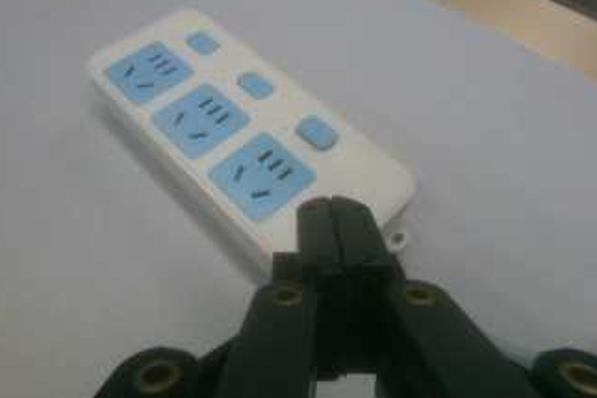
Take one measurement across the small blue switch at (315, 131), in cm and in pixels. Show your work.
Actual size ≈ 1.8 cm
Endpoints: (304, 119), (330, 146)
Size in pixels = √((330 - 304)² + (146 - 119)²) = 37 px
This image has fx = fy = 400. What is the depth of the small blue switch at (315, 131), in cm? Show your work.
Distance = focal length × actual size / size in pixels = 400 × 1.8 / 37 = 19.5 cm
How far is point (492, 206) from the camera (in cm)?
20.1
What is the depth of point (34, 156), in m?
0.21
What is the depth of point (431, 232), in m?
0.19
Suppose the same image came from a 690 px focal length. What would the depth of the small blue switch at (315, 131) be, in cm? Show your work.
Distance = focal length × actual size / size in pixels = 690 × 1.8 / 37 = 33.6 cm
